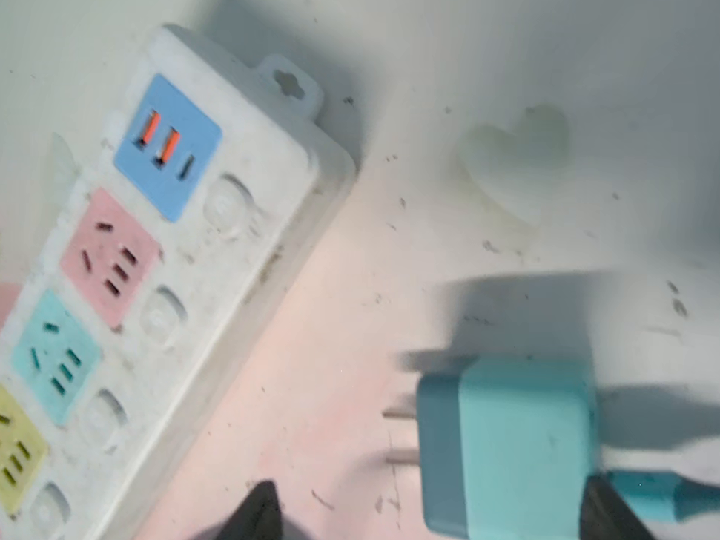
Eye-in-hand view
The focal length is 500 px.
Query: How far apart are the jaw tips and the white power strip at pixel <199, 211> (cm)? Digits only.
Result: 9.9
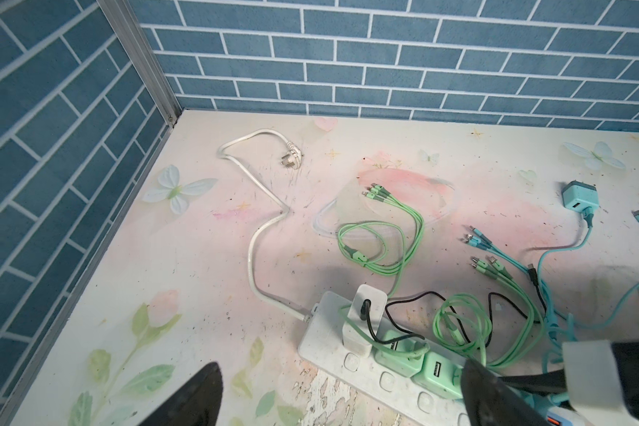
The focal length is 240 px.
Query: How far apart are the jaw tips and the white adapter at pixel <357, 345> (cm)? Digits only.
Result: 15.8
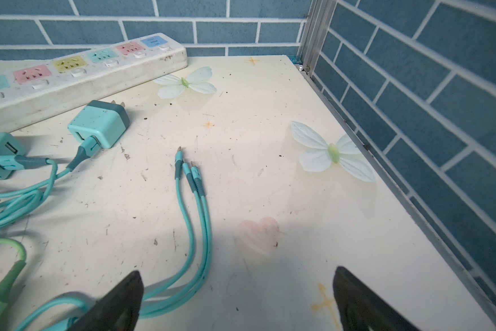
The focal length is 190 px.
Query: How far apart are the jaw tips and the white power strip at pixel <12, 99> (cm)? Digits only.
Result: 29.7
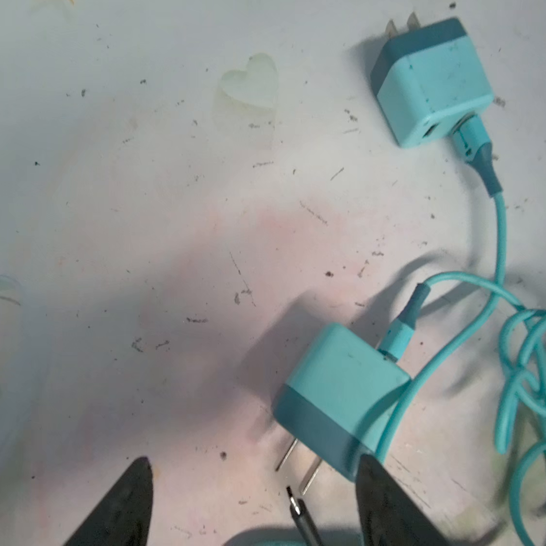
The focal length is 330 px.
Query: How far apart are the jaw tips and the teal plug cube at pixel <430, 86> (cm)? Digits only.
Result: 17.3
